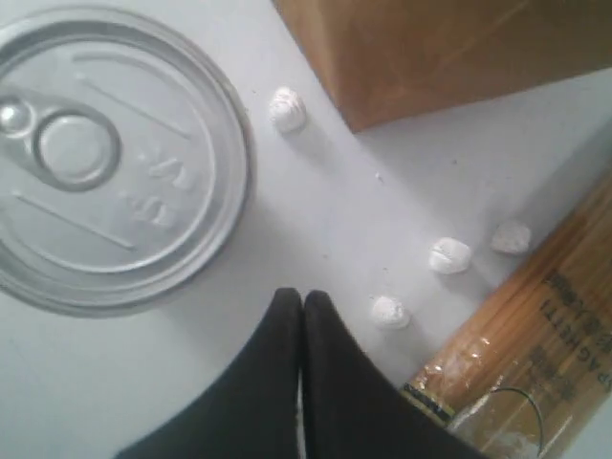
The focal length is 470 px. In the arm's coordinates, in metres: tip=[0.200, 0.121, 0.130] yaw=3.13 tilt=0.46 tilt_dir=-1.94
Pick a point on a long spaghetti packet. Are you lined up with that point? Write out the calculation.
Long spaghetti packet: at (527, 349)
Spot straight below the gripper: (263, 292)
Gap right in the picture ≈ 0.128 m
Gap up in the picture ≈ -0.026 m
Picture right, in the arm's axes = (cos(yaw), sin(yaw)) = (cos(3.13), sin(3.13)) = (-1.000, 0.012)
Picture up, in the arm's axes = (-sin(yaw), cos(yaw)) = (-0.012, -1.000)
Move = gap right × picture right + gap up × picture up = 0.128 × (-1.000, 0.012) + (-0.026) × (-0.012, -1.000) = (-0.128, 0.028) m
Goal = tip + move = (0.200, 0.121) + (-0.128, 0.028) = (0.072, 0.149) m
Distance to move = √((-0.128)² + 0.028²) = 0.131 m
Lined up (within 0.02 m)? 0.131 ≥ 0.02, so no
